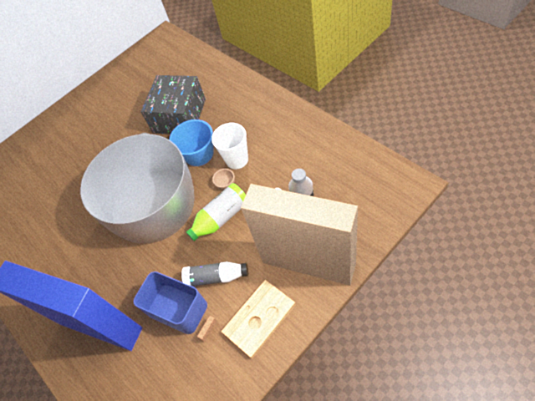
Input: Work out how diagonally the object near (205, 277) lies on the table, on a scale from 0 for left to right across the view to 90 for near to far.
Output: 4°
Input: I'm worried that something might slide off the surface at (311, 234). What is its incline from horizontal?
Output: 90°
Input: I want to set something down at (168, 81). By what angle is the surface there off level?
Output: 0°
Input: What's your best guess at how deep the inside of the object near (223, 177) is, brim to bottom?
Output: 2.1 cm
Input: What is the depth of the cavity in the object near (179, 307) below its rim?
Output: 7.7 cm
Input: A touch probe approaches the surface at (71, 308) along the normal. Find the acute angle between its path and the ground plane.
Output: 89°
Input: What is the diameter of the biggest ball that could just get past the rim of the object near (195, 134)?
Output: 10.7 cm
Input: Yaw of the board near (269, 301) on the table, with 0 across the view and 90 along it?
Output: 49°
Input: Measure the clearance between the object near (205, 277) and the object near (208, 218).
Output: 6.4 cm
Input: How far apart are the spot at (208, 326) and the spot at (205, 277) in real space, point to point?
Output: 10.6 cm
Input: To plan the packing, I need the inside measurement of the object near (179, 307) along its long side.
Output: 12.2 cm
